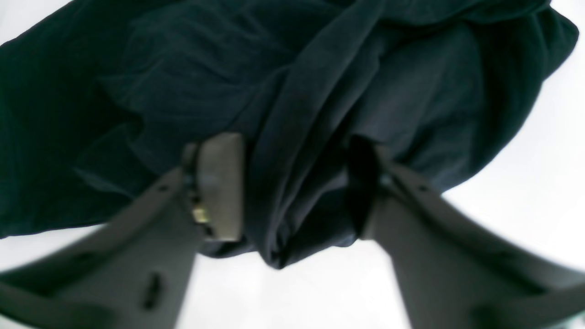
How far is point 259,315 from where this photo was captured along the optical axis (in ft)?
0.550

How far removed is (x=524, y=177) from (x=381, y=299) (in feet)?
0.478

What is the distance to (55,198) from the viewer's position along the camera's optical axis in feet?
0.518

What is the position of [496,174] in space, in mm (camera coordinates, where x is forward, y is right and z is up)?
(192, 157, -7)

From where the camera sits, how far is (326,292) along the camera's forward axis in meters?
0.171

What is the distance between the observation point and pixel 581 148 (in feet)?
0.648

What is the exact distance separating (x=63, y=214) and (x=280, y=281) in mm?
146

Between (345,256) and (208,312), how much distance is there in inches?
3.97

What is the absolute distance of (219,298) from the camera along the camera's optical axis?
6.70 inches

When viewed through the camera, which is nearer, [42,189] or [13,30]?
[42,189]

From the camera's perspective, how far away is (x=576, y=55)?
0.218 m

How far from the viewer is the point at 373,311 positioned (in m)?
0.168

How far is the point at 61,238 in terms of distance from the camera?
6.31 inches

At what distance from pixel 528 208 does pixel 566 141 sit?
7.0 cm

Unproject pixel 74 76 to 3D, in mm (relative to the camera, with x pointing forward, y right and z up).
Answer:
(161, -142, 57)

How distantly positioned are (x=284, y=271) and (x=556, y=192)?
8.47 inches

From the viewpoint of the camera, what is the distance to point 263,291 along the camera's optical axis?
0.562ft

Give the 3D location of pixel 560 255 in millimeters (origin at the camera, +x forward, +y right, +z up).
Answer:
(177, 194, -66)

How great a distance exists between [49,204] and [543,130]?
36.6cm
